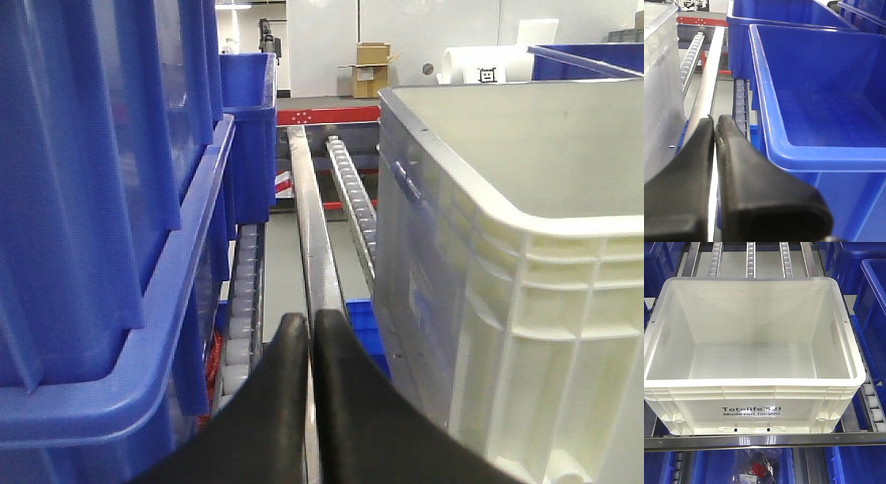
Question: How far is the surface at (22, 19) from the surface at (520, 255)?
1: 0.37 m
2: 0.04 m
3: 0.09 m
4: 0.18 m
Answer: 4

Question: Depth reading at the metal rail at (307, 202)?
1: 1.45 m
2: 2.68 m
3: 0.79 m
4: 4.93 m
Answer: 3

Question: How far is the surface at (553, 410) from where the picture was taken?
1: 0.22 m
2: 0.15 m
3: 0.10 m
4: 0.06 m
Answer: 1

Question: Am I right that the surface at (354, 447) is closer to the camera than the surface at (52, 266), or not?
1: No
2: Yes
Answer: 2

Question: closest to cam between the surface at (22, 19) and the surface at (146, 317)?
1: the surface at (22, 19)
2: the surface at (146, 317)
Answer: 1

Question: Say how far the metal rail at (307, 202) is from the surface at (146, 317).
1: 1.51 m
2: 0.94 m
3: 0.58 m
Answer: 3

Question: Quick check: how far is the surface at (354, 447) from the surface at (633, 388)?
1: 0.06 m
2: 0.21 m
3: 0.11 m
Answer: 2

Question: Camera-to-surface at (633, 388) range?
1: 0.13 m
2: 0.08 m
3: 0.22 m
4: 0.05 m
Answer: 3

